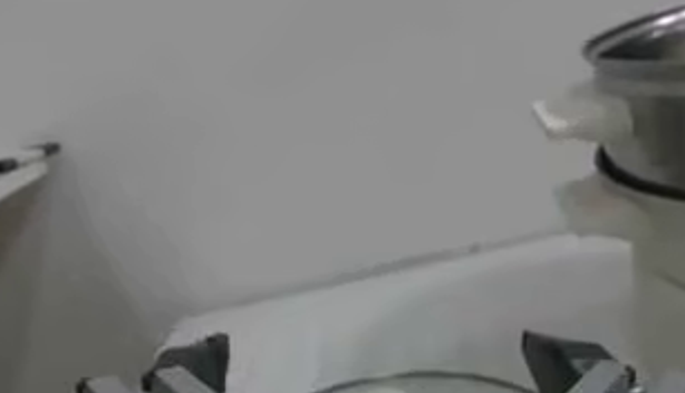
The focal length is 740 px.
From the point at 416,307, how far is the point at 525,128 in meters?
0.216

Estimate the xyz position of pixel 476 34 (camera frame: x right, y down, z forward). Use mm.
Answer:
(133, -160, 728)

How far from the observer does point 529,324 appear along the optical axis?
0.607 m

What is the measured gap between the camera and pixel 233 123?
2.542 ft

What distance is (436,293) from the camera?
28.00 inches

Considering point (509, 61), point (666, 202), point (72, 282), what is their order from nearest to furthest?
point (666, 202), point (509, 61), point (72, 282)

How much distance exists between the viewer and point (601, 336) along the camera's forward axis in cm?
56.4

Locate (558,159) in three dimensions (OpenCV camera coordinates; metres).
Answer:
(0.222, -0.038, 0.758)

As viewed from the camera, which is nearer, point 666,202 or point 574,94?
point 666,202

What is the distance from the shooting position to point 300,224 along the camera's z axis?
800 mm

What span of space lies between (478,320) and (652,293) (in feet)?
0.708

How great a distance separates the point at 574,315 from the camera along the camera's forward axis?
600 mm

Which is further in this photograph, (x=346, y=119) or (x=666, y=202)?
(x=346, y=119)

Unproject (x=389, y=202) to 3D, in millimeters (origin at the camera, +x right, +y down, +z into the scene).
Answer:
(50, 6, 785)

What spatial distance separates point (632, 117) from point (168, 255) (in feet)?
1.840

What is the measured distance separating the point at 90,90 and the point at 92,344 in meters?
0.300

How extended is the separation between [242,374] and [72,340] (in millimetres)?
312

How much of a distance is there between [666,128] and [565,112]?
6.3 centimetres

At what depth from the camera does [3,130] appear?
0.798m

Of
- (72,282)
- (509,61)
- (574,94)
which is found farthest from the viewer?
(72,282)

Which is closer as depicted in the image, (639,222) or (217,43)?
(639,222)

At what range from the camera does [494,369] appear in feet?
1.825

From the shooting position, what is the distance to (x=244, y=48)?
75.1 centimetres
